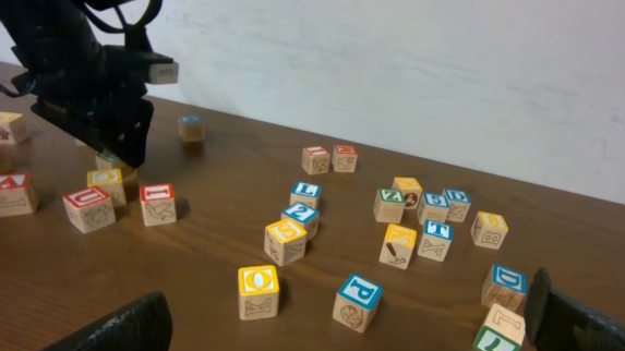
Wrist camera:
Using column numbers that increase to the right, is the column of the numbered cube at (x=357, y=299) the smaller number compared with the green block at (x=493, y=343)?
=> yes
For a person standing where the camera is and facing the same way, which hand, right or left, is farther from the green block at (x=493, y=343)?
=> left
